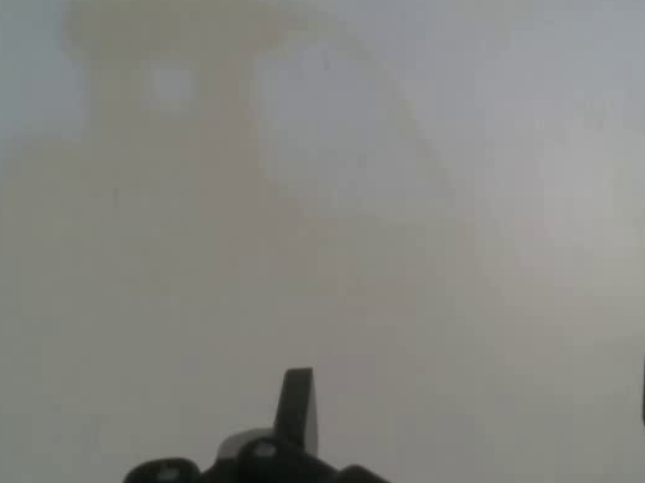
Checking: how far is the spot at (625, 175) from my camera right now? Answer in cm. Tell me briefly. Measured from the camera, the spot at (625, 175) is 34.3 cm away.
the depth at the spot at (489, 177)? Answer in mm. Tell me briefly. The distance between the lens and the spot at (489, 177) is 342 mm.
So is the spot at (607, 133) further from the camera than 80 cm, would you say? No.
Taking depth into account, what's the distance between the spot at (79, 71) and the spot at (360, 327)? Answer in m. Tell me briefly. From the spot at (79, 71) to the spot at (360, 327) it is 0.176 m.
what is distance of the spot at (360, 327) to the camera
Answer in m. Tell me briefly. The distance from the camera to the spot at (360, 327) is 0.324 m.
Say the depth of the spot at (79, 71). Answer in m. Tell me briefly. Looking through the camera, the spot at (79, 71) is about 0.353 m away.
